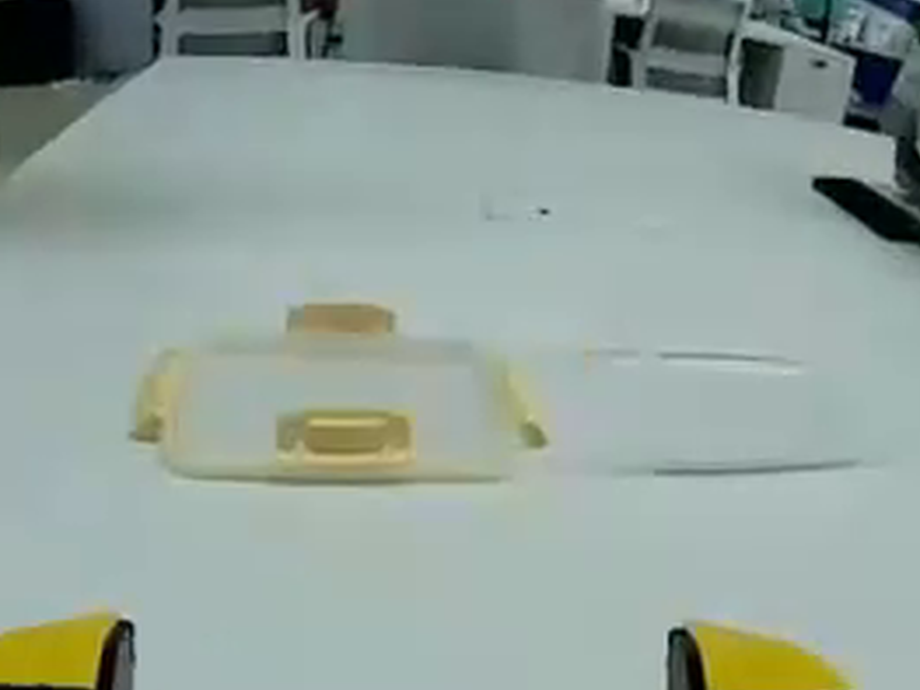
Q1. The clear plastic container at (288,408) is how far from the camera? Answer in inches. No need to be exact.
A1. 15

